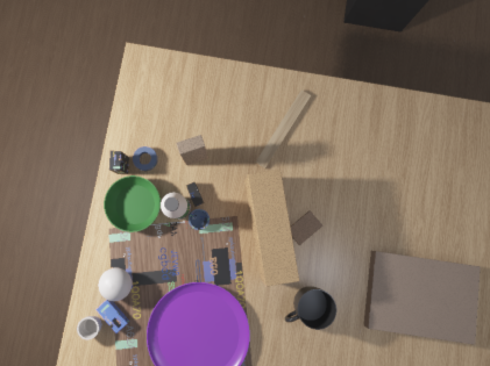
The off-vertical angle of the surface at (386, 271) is 90°.
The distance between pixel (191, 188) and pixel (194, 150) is 6 in.
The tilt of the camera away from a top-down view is 7°.
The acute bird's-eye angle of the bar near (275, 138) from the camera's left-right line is 58°.
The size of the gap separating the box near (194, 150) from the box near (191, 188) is 2 in.
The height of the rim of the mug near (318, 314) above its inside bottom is 3 in.
